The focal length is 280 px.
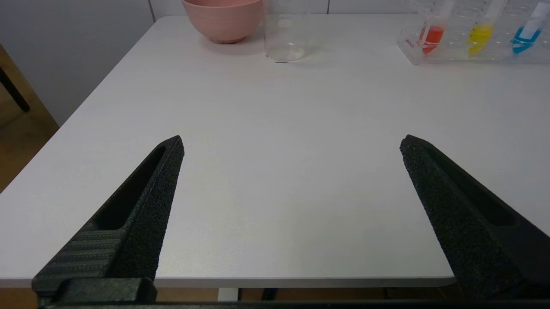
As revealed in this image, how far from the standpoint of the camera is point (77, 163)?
0.984ft

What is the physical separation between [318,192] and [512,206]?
0.579 feet

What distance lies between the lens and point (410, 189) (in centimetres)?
26.6

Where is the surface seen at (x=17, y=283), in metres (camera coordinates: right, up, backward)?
(-0.197, -0.102, -0.213)

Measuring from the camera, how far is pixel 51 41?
692 mm

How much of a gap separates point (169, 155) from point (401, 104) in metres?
0.339

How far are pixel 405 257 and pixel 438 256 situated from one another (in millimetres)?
26

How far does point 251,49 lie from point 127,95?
21.5 cm

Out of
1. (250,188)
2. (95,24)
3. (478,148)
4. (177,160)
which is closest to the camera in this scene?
(177,160)

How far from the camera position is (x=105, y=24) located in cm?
65.7

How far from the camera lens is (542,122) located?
33.2cm

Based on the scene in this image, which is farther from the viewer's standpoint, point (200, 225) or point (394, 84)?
point (394, 84)

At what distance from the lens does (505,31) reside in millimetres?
427

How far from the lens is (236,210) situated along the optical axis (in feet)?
0.831

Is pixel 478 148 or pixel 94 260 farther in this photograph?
pixel 478 148

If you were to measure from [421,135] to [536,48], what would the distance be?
30.8 centimetres

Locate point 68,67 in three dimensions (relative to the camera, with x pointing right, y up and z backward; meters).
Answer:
(-0.551, 0.231, -0.743)

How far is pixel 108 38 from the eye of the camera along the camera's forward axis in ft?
2.237

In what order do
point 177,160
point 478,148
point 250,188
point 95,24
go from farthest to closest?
point 95,24 > point 478,148 > point 250,188 > point 177,160

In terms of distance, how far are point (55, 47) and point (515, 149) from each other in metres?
0.952

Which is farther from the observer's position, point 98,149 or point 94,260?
point 98,149

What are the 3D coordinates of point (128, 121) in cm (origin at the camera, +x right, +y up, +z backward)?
(-18.3, 4.0, -35.2)

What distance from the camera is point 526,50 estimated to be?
43.8cm
